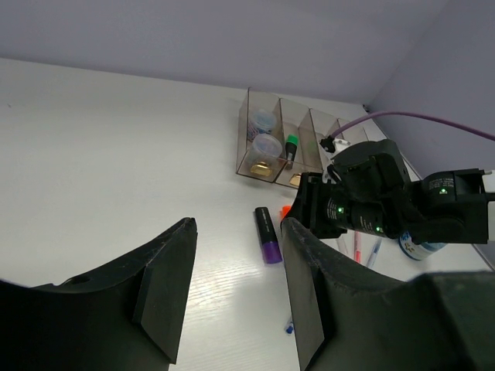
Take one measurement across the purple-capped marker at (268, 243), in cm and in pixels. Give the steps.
Physical size ≈ 10.1 cm
Edges: (260, 207), (274, 264)
Apparent size = √((274 − 260)² + (264 − 207)²) = 59 px
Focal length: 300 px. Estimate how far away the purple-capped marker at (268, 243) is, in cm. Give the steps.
Depth = focal length × physical size / apparent size = 300 × 10.1 / 59 = 51.4 cm
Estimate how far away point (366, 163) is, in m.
0.320
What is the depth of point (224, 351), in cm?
37.4
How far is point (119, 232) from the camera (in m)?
0.422
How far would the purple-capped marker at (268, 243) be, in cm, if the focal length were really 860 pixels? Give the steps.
Depth = focal length × physical size / apparent size = 860 × 10.1 / 59 = 147.2 cm
